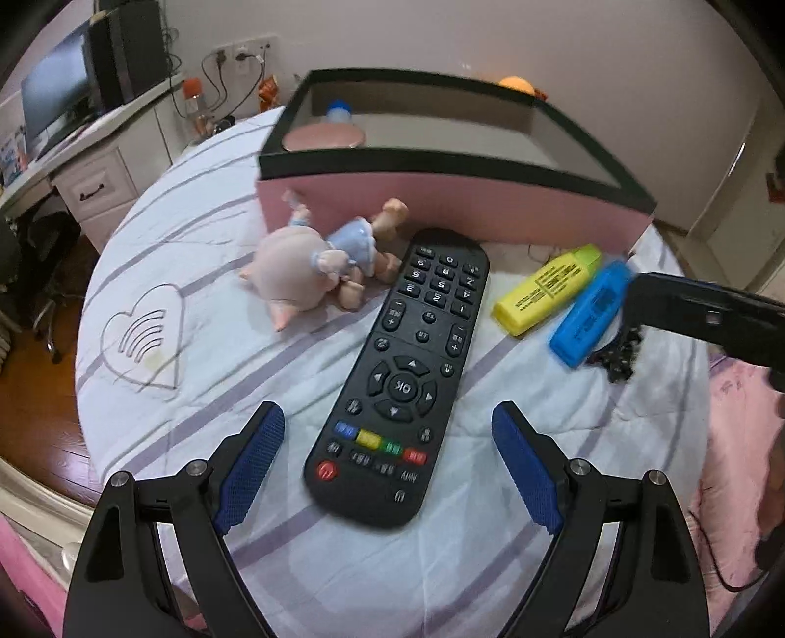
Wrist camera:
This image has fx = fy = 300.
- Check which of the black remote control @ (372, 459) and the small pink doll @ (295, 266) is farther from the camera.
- the small pink doll
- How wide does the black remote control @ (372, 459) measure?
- 1.6 inches
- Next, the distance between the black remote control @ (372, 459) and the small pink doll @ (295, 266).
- 3.2 inches
